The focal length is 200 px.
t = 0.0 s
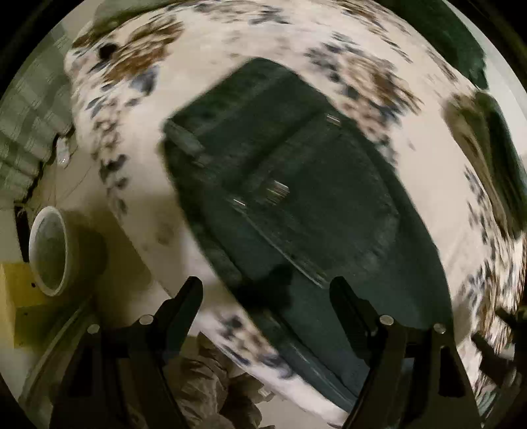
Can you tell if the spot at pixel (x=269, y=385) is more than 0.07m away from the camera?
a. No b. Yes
b
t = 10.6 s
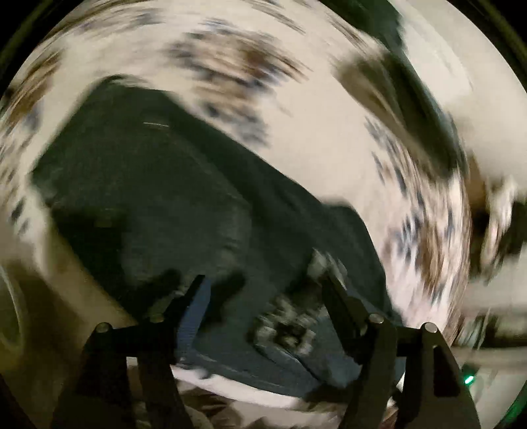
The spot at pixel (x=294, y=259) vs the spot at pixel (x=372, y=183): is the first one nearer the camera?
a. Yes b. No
a
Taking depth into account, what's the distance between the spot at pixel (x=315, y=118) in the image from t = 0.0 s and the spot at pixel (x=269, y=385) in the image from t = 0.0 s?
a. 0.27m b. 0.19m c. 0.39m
a
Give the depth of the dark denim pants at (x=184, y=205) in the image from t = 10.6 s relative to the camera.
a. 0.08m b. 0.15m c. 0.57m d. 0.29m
b
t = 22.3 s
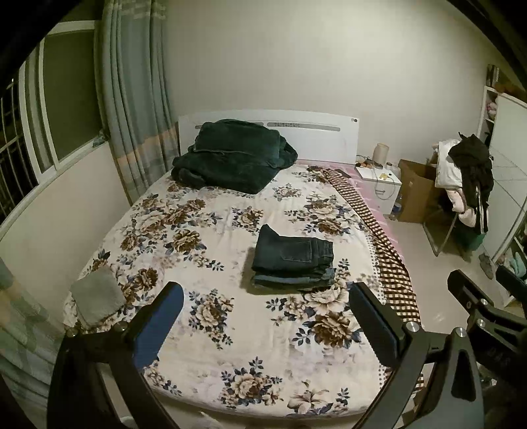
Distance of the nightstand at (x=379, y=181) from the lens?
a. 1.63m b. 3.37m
a
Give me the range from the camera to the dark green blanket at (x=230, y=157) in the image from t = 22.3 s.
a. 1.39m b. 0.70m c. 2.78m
a
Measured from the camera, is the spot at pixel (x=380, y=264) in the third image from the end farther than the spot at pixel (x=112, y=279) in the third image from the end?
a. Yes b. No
b
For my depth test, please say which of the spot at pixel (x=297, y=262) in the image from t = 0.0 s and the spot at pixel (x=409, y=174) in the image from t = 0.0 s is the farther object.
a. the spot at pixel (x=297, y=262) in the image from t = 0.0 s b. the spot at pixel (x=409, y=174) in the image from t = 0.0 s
b
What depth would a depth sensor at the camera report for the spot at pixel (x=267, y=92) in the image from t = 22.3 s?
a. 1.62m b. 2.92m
a
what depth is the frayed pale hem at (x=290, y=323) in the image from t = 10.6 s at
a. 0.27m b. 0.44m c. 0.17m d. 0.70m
c
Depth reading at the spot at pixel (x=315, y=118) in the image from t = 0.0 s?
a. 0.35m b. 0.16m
b
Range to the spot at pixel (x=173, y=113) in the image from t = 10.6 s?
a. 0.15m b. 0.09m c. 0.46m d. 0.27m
a
